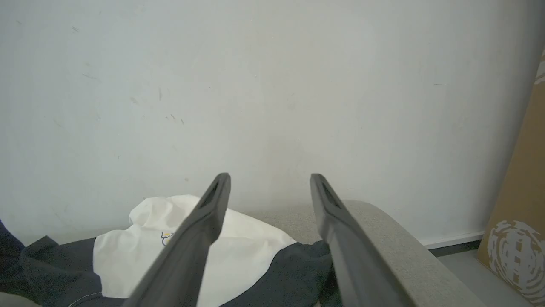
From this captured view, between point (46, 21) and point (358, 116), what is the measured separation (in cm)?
71.1

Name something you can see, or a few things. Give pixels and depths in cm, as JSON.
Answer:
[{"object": "wall", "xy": [272, 85], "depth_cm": 48.0}]

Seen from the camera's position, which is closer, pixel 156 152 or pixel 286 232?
pixel 286 232

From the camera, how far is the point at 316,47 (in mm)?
454

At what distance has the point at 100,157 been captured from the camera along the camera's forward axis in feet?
1.699

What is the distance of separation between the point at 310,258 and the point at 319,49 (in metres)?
0.409

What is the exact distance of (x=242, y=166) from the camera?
54.8 centimetres

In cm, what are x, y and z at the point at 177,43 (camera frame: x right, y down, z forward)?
(-19.5, -22.9, 43.7)

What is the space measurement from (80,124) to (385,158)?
768 millimetres

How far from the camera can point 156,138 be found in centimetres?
51.0

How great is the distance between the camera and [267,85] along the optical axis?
47.9 cm

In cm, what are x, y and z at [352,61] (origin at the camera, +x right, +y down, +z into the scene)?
(18.4, -20.4, 46.8)

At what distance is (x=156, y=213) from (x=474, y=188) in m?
0.861

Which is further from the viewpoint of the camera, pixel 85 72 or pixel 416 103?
pixel 416 103

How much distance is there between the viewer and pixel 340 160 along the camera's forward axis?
0.556 metres

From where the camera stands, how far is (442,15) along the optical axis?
43.9cm

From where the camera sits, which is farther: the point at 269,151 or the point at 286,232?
the point at 269,151

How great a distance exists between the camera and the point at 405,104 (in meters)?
0.509
